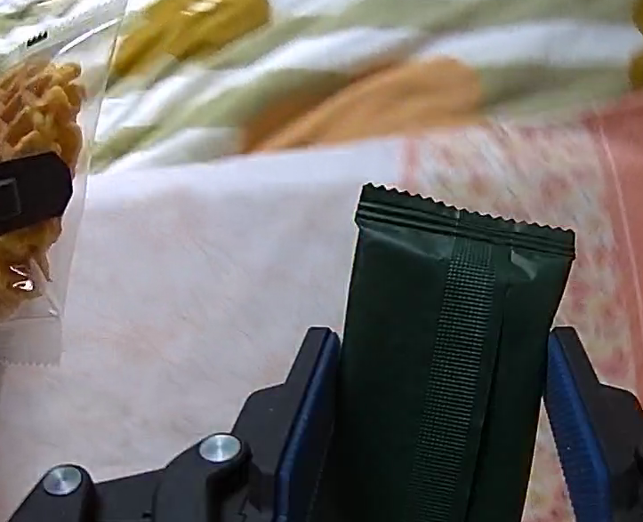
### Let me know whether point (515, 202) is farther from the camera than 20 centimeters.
yes

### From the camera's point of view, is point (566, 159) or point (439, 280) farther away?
point (566, 159)

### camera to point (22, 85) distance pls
~17 centimeters

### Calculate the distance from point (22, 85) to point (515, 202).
~23 centimeters

